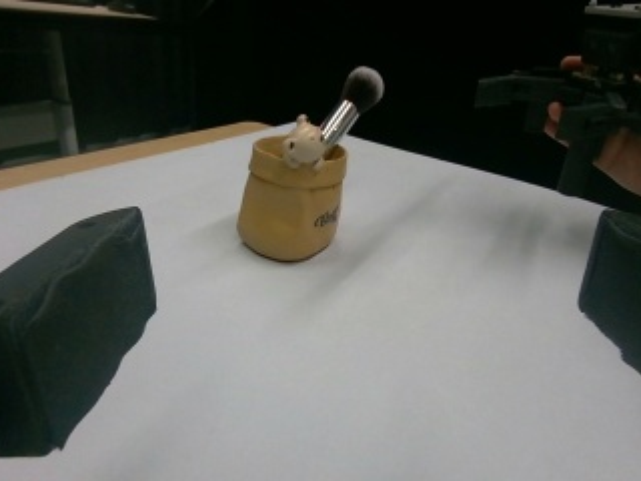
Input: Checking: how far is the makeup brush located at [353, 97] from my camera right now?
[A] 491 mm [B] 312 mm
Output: B
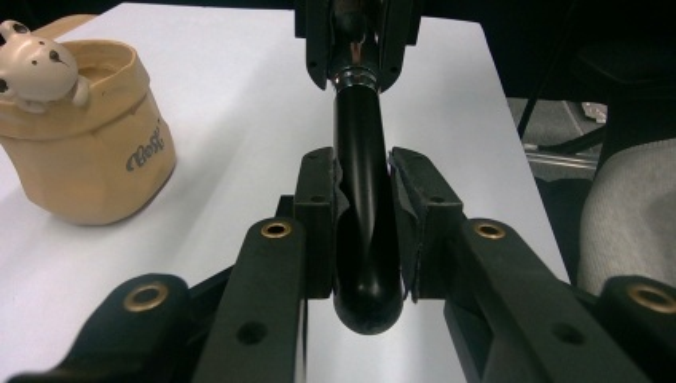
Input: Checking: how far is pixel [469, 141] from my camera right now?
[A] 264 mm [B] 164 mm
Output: A
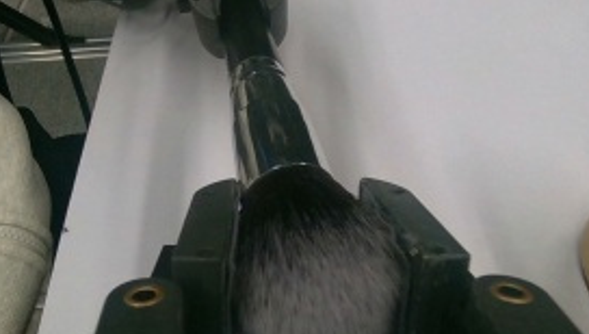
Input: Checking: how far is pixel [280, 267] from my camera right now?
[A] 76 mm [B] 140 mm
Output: A
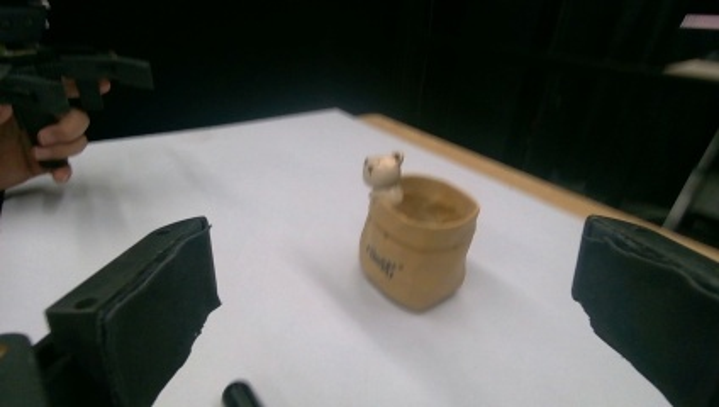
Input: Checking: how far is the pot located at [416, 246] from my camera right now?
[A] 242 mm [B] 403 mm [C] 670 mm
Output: A
